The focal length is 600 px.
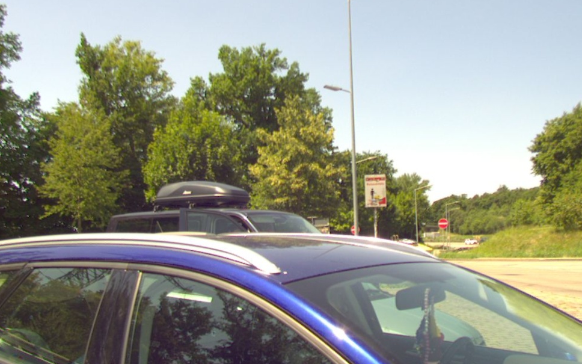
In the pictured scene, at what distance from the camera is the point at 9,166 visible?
1448 inches

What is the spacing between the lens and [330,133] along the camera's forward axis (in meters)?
24.5

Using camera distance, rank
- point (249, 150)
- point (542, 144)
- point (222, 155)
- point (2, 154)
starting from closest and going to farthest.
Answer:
point (222, 155), point (2, 154), point (542, 144), point (249, 150)

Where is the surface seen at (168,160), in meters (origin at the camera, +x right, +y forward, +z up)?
(-7.38, 35.77, 1.21)

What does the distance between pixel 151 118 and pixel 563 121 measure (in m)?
33.4

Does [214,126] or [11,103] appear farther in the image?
[11,103]

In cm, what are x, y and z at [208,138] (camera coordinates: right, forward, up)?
(-498, 3608, 248)

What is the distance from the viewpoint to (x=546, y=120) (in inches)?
2108

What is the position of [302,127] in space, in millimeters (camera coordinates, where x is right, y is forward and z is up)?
(414, 25103, 2165)

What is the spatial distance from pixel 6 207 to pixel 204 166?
1325cm

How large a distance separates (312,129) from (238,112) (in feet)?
154

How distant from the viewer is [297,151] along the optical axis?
2389 cm

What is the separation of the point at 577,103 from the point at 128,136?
36.4 meters

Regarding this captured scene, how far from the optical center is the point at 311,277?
2.49m

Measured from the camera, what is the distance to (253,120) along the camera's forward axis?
2824 inches

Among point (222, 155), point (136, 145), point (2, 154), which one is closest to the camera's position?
point (222, 155)

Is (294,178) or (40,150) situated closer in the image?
(294,178)

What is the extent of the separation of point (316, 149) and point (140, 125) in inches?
1246

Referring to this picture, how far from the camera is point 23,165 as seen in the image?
119 ft

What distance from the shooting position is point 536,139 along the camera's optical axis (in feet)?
168

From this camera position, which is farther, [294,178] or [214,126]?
[214,126]

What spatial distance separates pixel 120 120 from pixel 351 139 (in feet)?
73.3

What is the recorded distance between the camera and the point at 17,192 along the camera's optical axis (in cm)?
4069
